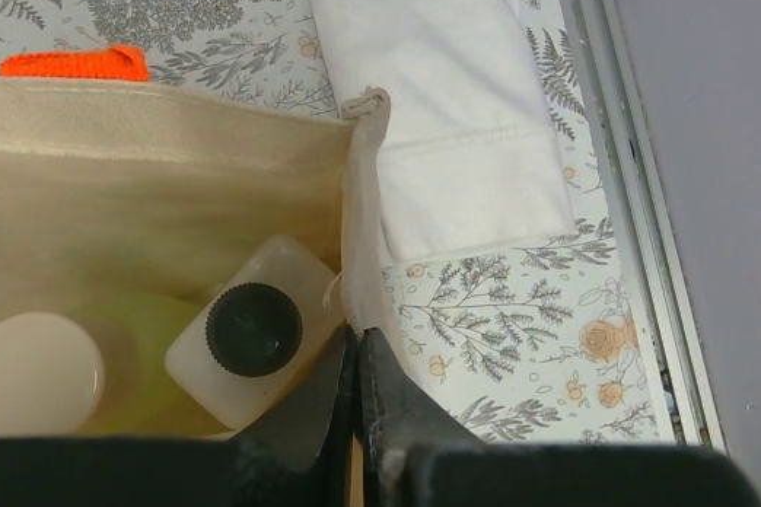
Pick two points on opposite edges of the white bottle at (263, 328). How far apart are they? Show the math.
True size ≈ 7.4 cm
Edge pixels: (197, 401), (323, 264)
Apparent size = √((323 − 197)² + (401 − 264)²) = 186 px
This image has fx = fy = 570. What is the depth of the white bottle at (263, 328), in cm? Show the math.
Depth = focal length × true size ÷ apparent size = 570 × 7.4 ÷ 186 = 22.7 cm
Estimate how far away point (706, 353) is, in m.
0.461
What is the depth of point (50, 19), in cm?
40.2
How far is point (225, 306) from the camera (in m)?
0.216
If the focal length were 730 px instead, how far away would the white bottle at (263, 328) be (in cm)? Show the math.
Depth = focal length × true size ÷ apparent size = 730 × 7.4 ÷ 186 = 29.0 cm
